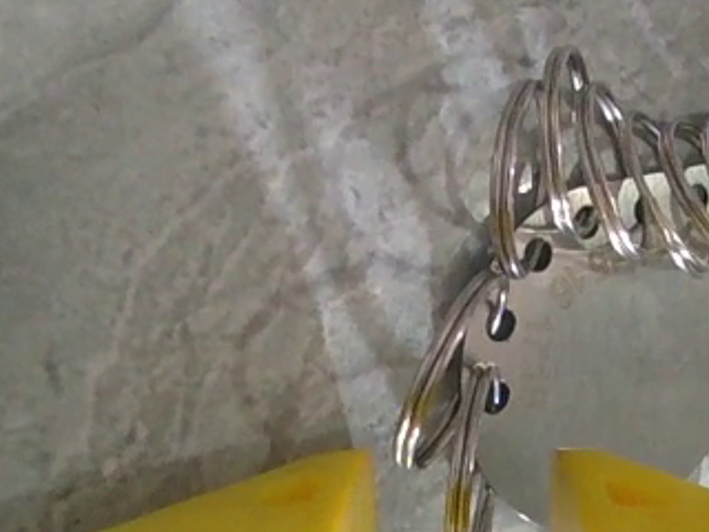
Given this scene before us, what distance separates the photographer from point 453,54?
0.329ft

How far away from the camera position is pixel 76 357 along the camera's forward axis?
84mm

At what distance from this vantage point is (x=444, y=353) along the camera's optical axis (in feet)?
0.335

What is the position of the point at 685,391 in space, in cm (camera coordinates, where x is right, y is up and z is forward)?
(4.6, -1.8, 11.9)

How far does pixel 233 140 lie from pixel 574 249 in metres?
0.046

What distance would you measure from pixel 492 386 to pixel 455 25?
0.142ft

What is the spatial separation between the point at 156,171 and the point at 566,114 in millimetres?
52

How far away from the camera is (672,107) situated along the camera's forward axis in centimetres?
11.7

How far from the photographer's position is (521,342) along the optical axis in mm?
106

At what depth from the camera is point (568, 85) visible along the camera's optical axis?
10.8cm

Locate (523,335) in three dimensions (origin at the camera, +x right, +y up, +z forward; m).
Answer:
(0.021, -0.008, 0.107)

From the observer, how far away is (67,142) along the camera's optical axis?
0.082 meters

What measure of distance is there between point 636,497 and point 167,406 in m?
0.045

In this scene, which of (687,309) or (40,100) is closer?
(40,100)

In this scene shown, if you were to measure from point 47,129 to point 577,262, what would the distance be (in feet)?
0.209

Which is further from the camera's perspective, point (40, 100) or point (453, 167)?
point (453, 167)

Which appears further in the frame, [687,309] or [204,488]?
[687,309]

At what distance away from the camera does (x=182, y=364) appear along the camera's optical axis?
0.292 feet

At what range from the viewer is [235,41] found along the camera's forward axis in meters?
0.089

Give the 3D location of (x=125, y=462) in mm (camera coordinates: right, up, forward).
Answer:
(-21, -18, 87)
